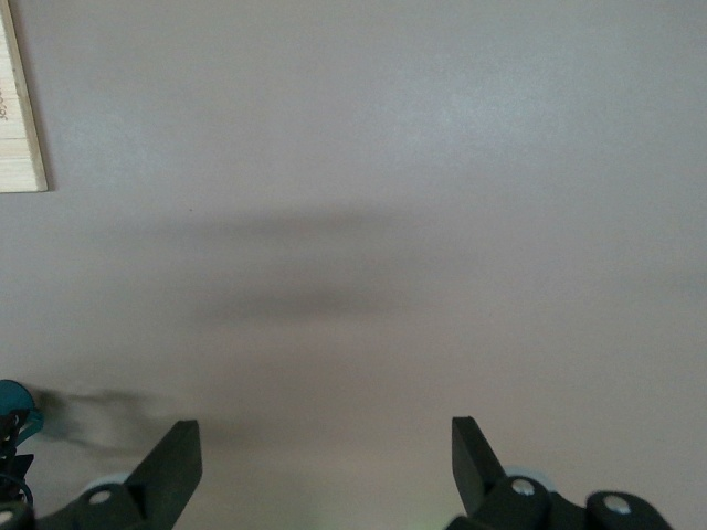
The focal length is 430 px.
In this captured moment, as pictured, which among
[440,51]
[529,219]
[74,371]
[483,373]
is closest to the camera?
[440,51]

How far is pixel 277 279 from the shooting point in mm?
546

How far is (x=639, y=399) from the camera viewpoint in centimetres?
54.4

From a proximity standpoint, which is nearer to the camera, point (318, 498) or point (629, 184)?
point (629, 184)

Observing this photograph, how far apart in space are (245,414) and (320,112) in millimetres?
416

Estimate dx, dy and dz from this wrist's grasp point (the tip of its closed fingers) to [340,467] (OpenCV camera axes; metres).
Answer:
(-0.011, 0.227, 0.442)

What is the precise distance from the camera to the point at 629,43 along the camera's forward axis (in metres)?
0.449

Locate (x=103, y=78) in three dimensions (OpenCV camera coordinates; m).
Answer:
(-0.300, -0.223, 0.502)

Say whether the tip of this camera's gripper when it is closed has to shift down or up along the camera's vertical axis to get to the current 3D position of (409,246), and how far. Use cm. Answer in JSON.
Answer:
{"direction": "up", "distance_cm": 8.4}

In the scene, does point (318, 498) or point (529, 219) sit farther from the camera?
point (318, 498)

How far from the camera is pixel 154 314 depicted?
57.2cm

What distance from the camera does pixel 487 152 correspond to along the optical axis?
0.487 m

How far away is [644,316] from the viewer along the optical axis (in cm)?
51.7

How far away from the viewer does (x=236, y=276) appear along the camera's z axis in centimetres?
54.9

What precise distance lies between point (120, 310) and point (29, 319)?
0.453 ft

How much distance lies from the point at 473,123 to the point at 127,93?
40.7 cm

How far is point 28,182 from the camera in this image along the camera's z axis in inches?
20.54

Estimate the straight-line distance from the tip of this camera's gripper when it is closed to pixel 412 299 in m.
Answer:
0.382

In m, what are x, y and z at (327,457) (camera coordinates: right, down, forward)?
(-0.041, 0.271, 0.604)

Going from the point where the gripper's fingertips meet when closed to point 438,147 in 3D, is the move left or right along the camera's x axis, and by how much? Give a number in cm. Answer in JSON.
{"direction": "right", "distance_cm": 10.5}

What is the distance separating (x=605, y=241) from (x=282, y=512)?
0.584 m

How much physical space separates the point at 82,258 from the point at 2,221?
113mm

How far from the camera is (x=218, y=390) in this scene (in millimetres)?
592

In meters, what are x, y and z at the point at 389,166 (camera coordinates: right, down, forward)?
(0.039, -0.118, 0.500)

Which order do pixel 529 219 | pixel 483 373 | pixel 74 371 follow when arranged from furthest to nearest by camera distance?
1. pixel 74 371
2. pixel 483 373
3. pixel 529 219

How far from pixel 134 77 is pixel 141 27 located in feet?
0.185
